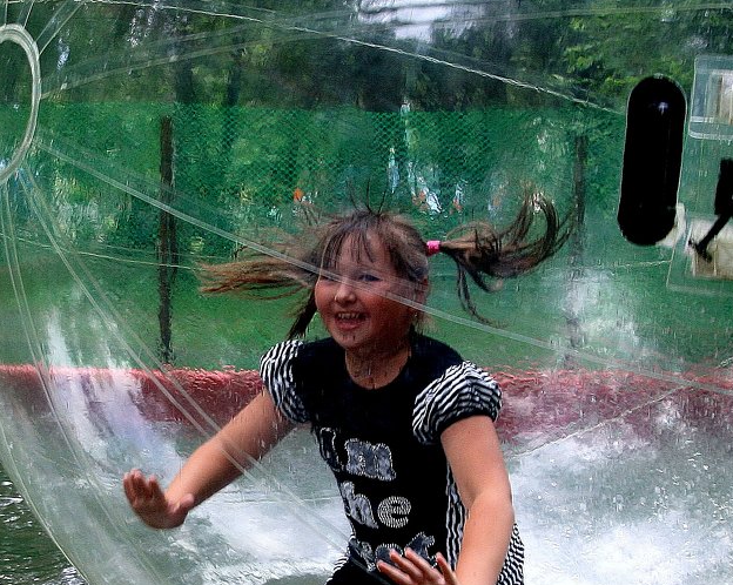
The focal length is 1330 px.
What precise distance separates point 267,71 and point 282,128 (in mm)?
102

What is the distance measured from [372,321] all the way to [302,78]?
0.43m

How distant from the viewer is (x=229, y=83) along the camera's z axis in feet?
7.38

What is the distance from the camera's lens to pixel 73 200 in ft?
7.79

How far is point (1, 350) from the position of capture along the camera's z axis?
265cm

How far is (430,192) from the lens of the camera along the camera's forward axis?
2.14m

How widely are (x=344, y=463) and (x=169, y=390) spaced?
0.34 m

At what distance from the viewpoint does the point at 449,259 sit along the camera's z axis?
85.4 inches

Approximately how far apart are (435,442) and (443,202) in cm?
47

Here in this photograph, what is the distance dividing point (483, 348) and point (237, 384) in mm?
456

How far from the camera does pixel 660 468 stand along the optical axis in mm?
2278

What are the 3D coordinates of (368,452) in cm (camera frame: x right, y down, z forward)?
(0, 29, 240)

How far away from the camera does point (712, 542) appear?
233 cm

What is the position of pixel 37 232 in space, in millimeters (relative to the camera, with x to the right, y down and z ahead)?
(-593, -109, 2441)

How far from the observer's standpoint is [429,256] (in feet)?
7.15

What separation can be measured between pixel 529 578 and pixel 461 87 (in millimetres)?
917

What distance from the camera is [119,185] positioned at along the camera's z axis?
2.33m

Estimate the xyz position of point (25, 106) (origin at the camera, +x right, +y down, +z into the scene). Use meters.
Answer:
(-0.61, -0.33, 2.44)
